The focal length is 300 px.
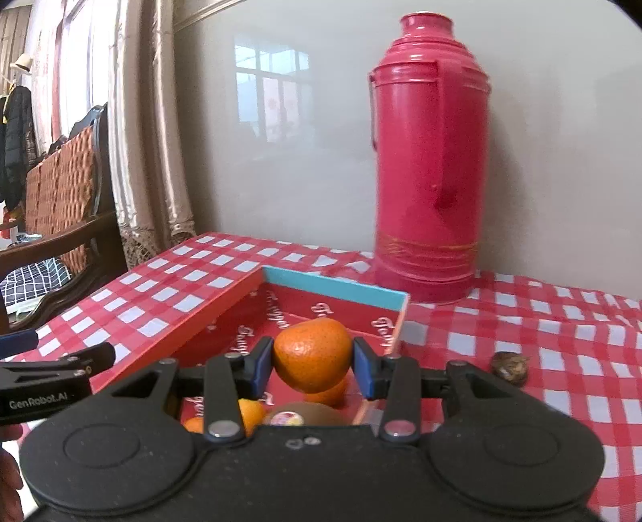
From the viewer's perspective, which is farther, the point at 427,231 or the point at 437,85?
the point at 427,231

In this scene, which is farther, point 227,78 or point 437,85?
point 227,78

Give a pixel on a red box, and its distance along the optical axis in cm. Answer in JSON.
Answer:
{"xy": [225, 304], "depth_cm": 29.1}

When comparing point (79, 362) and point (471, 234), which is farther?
point (471, 234)

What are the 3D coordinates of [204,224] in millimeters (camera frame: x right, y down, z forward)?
(-275, -122, 718)

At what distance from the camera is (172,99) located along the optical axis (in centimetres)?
53.4

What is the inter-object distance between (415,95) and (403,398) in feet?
0.986

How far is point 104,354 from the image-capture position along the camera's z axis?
0.516ft

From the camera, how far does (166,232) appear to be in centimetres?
66.1

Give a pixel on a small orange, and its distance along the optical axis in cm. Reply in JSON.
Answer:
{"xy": [311, 355], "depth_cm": 11.7}

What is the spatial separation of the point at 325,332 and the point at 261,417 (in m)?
0.108

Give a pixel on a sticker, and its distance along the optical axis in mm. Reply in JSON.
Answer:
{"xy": [287, 418], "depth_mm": 170}

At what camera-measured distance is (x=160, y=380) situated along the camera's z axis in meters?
0.074

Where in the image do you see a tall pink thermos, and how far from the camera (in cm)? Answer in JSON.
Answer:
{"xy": [427, 172], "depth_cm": 28.9}

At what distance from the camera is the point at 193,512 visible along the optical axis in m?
0.033

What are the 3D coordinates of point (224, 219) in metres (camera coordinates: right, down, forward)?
(-0.207, -0.124, 0.679)

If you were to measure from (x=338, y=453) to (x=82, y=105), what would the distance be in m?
1.787

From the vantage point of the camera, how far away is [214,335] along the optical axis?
0.918ft

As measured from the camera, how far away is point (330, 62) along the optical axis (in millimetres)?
422

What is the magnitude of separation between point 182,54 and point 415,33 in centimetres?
58.2

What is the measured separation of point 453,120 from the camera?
0.228 m
